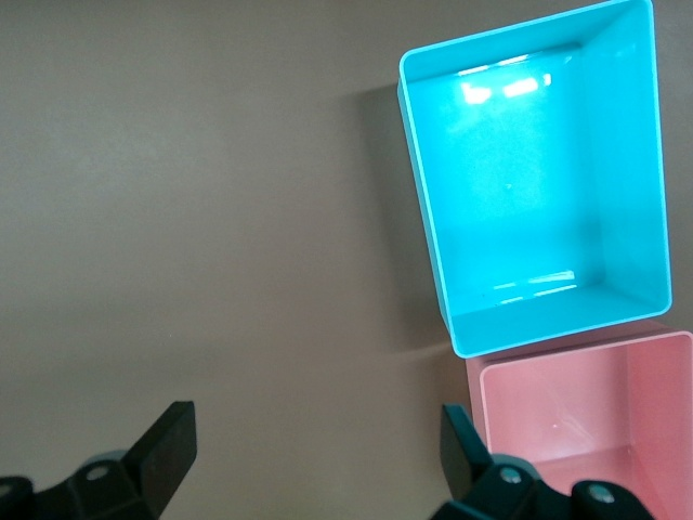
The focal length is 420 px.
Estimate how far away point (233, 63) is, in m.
0.48
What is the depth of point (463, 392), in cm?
57.1
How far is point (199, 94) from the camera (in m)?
0.48
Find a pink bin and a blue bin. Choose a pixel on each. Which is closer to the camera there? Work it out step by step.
Pink bin: pixel (590, 405), depth ~ 58.0 cm
Blue bin: pixel (531, 118), depth ~ 50.0 cm
Compare the depths: 50.0 < 58.0
Closer to the camera: blue bin
